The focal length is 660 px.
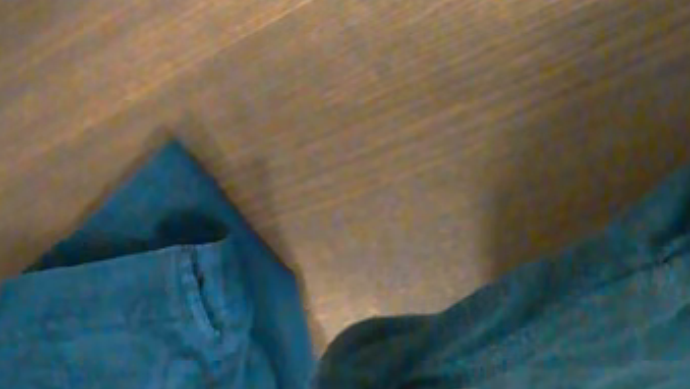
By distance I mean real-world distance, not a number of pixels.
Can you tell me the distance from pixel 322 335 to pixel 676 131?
0.200 m

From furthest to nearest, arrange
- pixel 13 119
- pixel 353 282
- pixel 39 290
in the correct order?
pixel 13 119 > pixel 39 290 > pixel 353 282

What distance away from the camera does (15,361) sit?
39.5 centimetres

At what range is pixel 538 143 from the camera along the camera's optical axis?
11.95 inches

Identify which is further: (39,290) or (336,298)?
(39,290)

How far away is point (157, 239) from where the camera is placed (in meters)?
0.380

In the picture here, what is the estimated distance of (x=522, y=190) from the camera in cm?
30.8

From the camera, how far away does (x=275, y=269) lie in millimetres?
356

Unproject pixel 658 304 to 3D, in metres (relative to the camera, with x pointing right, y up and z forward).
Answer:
(0.124, -0.043, 0.258)

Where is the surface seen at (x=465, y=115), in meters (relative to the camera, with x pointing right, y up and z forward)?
(0.057, 0.038, 0.317)

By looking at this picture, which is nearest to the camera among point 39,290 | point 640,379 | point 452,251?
point 640,379

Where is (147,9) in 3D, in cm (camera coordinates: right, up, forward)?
(-11.6, 10.9, 39.2)

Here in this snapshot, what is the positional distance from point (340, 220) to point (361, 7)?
0.110m

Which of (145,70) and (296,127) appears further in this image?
(145,70)

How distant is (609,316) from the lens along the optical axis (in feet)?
0.862

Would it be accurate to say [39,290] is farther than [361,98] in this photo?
Yes

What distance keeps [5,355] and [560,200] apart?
332 millimetres

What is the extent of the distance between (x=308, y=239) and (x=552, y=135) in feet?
0.449

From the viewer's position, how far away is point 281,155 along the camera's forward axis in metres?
0.360

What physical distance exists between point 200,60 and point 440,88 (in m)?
0.143

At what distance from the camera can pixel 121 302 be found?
0.368 meters

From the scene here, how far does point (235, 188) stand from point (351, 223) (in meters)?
0.074

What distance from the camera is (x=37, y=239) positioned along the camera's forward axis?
1.451 feet
